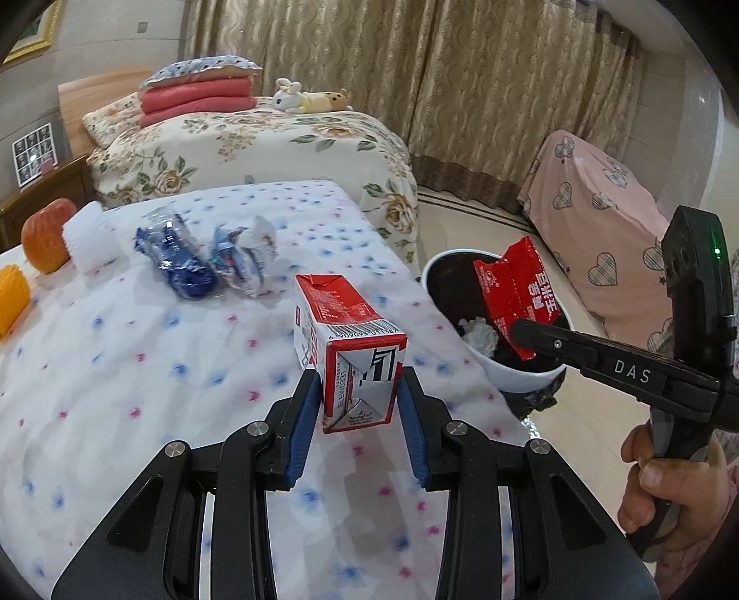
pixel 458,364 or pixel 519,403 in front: pixel 458,364
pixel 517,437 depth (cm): 15.1
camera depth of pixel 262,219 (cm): 20.5
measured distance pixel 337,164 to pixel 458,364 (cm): 79.6
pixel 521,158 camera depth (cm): 164.3
